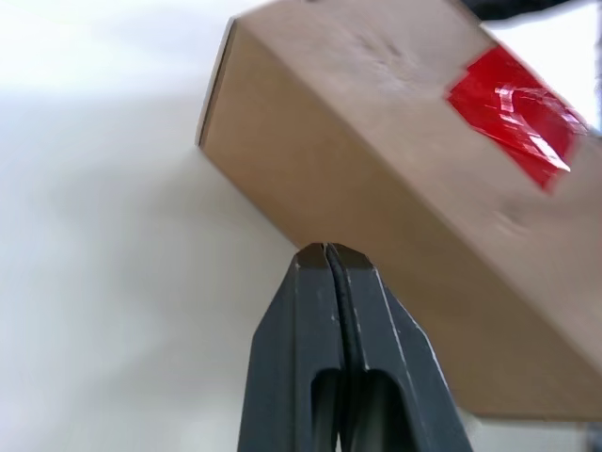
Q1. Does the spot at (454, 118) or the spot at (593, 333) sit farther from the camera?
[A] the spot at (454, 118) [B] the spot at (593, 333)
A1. [A]

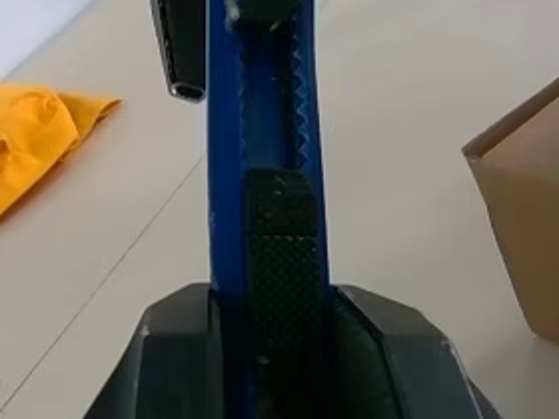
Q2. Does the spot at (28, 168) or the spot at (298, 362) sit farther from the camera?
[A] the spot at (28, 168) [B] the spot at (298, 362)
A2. [A]

